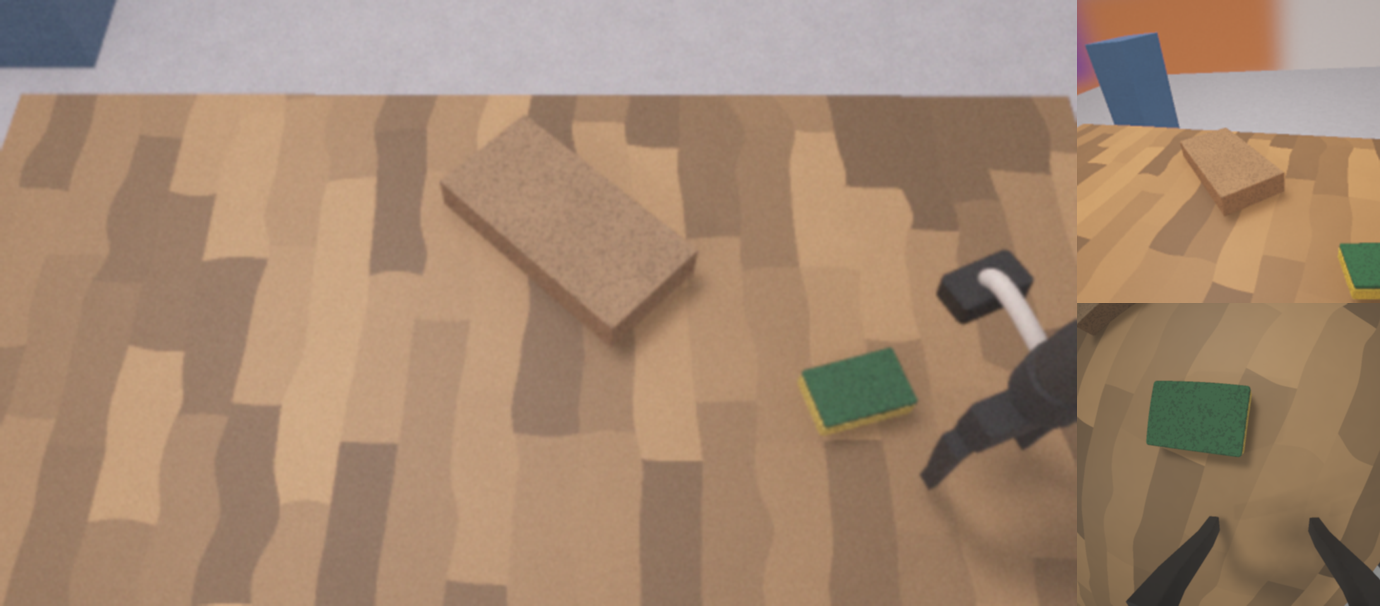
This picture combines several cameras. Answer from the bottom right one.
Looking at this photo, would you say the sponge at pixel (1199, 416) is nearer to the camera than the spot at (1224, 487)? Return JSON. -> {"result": true}
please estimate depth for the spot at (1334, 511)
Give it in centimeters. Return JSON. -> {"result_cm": 16}
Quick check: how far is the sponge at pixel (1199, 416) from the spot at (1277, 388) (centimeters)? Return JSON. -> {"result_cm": 7}
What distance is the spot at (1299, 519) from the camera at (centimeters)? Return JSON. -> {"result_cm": 17}
